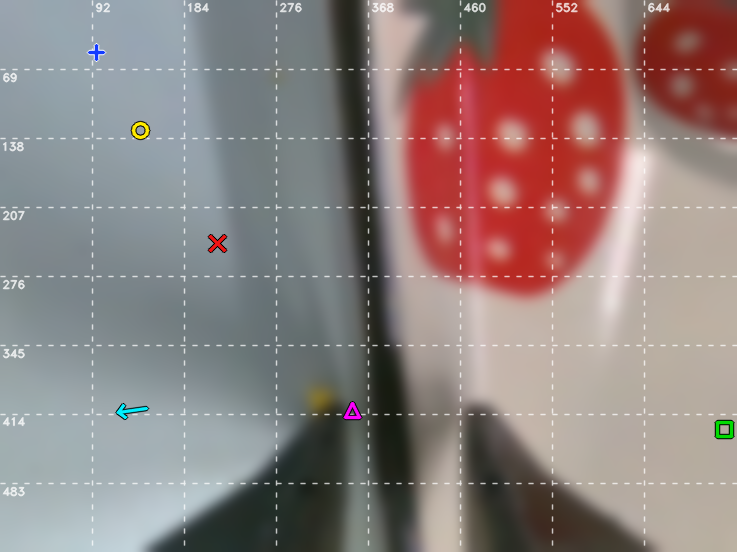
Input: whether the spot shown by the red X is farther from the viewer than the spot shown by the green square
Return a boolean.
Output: False
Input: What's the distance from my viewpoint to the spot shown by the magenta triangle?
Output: 15.1 cm
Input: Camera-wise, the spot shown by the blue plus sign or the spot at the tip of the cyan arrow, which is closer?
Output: The spot shown by the blue plus sign
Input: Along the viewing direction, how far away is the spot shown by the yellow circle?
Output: 12.2 cm
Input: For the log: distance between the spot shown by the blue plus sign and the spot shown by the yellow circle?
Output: 1.2 cm
